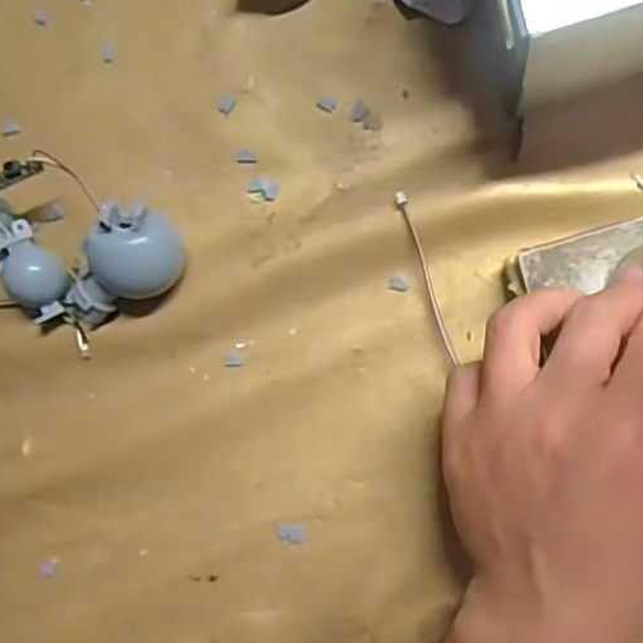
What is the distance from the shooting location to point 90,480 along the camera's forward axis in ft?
1.07

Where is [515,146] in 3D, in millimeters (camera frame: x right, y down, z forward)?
(76, -67, 298)

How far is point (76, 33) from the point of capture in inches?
13.54

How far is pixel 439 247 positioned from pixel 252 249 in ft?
0.25

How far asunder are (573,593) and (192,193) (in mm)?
215

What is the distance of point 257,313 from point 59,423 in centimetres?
9.9

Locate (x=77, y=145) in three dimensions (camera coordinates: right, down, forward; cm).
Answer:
(-10.3, -7.3, 33.7)

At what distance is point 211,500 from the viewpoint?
0.32 metres

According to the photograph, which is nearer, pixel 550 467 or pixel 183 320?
pixel 550 467

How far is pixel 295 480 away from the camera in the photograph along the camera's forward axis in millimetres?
310

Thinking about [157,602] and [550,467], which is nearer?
[550,467]

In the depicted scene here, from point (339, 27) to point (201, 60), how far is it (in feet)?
0.20

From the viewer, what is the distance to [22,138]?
1.139ft

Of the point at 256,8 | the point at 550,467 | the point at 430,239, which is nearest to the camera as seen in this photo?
the point at 550,467

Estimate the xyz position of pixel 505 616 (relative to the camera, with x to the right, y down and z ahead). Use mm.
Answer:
(57, 91, 222)

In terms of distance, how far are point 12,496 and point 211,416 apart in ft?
0.33

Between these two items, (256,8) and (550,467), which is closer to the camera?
(550,467)

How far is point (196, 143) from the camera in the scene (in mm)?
329

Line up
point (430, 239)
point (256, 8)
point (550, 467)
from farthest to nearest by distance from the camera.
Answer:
point (256, 8)
point (430, 239)
point (550, 467)

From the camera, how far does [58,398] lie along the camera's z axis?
0.33 metres

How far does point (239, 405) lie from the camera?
0.32 m

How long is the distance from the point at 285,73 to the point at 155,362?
0.13 meters

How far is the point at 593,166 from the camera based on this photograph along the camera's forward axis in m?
0.30
